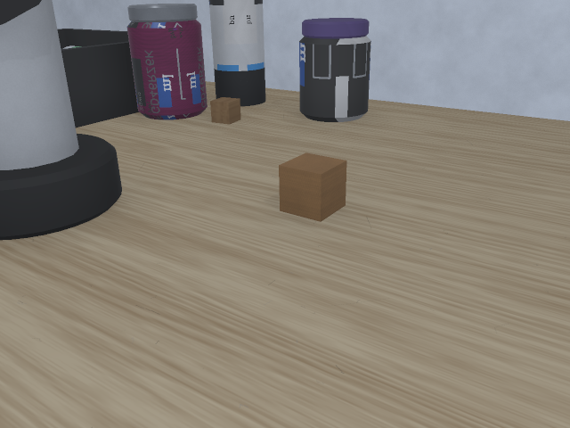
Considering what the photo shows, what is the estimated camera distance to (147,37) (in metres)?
0.513

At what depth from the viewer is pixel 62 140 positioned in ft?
1.024

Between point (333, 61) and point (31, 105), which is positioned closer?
point (31, 105)

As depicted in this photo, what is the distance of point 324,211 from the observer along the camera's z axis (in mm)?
310

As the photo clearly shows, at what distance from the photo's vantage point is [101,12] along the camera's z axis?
105.4cm

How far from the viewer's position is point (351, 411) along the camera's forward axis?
0.172 meters

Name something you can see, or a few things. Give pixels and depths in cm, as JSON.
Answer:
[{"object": "block", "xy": [313, 186], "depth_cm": 30.3}]

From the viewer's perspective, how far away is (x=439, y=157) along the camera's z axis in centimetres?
41.8

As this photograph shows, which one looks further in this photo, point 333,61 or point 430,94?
point 430,94

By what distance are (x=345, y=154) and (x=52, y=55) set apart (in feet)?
0.748

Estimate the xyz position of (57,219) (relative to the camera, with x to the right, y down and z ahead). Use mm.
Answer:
(-129, 3, 296)

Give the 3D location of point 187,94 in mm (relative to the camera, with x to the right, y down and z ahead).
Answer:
(-101, -124, 542)

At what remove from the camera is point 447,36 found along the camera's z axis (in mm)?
689

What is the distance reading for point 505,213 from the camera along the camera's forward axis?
31.5 centimetres

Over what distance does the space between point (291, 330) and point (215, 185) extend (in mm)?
176

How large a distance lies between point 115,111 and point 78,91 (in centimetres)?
4.8

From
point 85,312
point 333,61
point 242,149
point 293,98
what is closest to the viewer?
point 85,312

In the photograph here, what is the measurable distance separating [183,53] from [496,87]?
40.5cm
